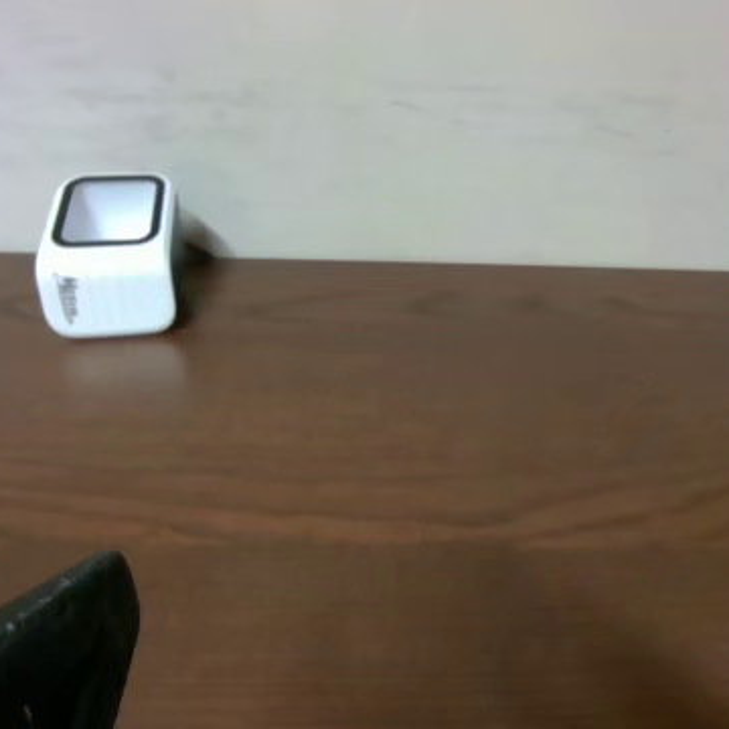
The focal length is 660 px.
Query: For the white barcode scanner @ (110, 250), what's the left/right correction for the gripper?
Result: 24.2 cm to the left
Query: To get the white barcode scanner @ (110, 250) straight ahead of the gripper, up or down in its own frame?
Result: down
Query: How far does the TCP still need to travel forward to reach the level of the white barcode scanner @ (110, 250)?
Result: 36.8 cm
